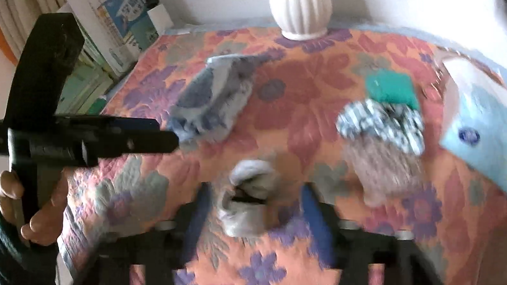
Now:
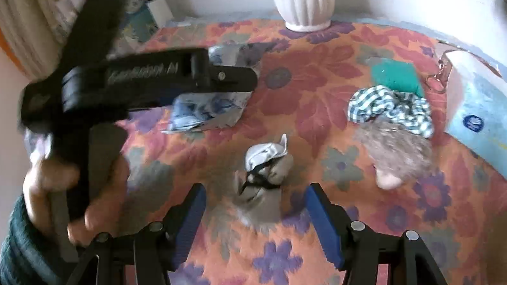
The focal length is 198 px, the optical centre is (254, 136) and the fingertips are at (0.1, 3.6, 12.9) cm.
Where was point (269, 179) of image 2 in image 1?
[256, 193]
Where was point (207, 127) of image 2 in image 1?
[200, 140]
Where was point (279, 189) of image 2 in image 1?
[265, 204]
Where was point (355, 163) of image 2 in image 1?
[343, 178]
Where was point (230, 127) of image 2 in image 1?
[222, 141]
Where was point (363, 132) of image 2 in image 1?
[350, 149]
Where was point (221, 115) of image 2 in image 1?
[210, 130]
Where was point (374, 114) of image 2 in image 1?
[364, 131]
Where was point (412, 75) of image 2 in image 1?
[407, 86]
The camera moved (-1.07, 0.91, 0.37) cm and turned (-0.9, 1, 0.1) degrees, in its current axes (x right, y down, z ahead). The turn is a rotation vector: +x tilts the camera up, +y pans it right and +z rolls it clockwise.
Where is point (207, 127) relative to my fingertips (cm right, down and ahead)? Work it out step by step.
Match in image 1: (200, 140)
Lens distortion: small
With the camera's turn undone = (200, 140) rotated by (0.9, -1, -0.1) degrees = (196, 137)
Parallax in x = 196 - 207 = -11 px
Pixels from centre = 196 - 254 = -58 px
Depth = (focal length * move right - pixels from centre * move ahead) / parallax = (198 * (-1.07) - (-58) * 0.37) / (-11) = (-211.86 - (-21.46)) / (-11) = -190.4 / (-11) = 17.3 cm
Right of the camera = (x - centre x) * depth / focal length = (207 - 254) * 17.3 / 198 = -4.1 cm
Down from the camera = (y - centre y) * depth / focal length = (127 - 136) * 17.3 / 198 = -0.8 cm
Offset = (right, down, depth) - fingertips = (-4.1, -0.8, 17.3) - (0.1, 3.6, 12.9) = (-4.2, -4.4, 4.4) cm
Would the fingertips close on that exact spot? no
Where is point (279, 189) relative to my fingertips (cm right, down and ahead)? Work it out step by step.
Match in image 1: (265, 204)
Lens distortion: small
With the camera's turn undone = (265, 204) rotated by (0.9, -1, -0.1) degrees = (262, 200)
Parallax in x = 262 - 279 = -17 px
Pixels from centre = 262 - 254 = 8 px
Depth = (focal length * move right - pixels from centre * move ahead) / parallax = (198 * (-1.07) - 8 * 0.37) / (-17) = (-211.86 - 2.96) / (-17) = -214.82 / (-17) = 12.6 cm
Right of the camera = (x - centre x) * depth / focal length = (279 - 254) * 12.6 / 198 = 1.6 cm
Down from the camera = (y - centre y) * depth / focal length = (189 - 136) * 12.6 / 198 = 3.4 cm
Offset = (right, down, depth) - fingertips = (1.6, 3.4, 12.6) - (0.1, 3.6, 12.9) = (1.5, -0.2, -0.3) cm
Would the fingertips close on that exact spot? yes
